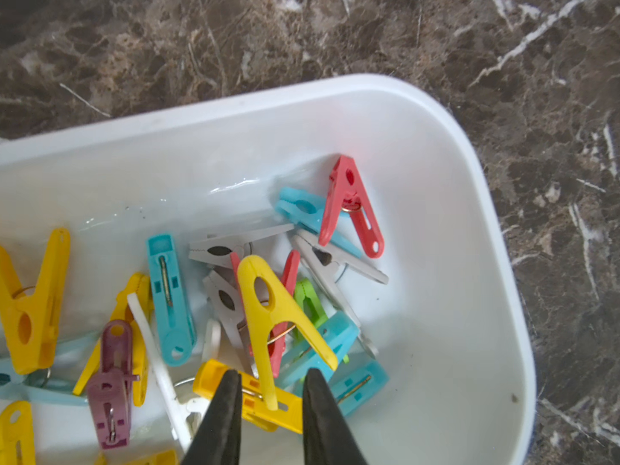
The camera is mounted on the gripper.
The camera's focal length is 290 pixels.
Please compare pixel [336, 88] and pixel [287, 209] and say which is nearer to the camera.
A. pixel [287, 209]
B. pixel [336, 88]
B. pixel [336, 88]
Taking depth into account, what's the distance between pixel [287, 209] and the yellow clothespin @ [280, 319]?
A. 1.3 centimetres
B. 2.7 centimetres
C. 5.6 centimetres
C. 5.6 centimetres
Which one is closer to the lens, pixel [22, 181] or the yellow clothespin @ [280, 319], in this image?
A. pixel [22, 181]
B. the yellow clothespin @ [280, 319]
A. pixel [22, 181]
Using depth, how far is pixel [66, 440] from pixel [32, 209]?
A. 10.1 centimetres
B. 19.8 centimetres
A. 10.1 centimetres
Depth estimate for pixel [146, 382], please.
A. 21.9 centimetres
B. 7.6 centimetres
C. 12.9 centimetres
C. 12.9 centimetres
Between pixel [203, 434] and pixel [336, 88], what's the distance?
A. 2.8 centimetres
B. 5.5 centimetres
C. 10.7 centimetres
C. 10.7 centimetres
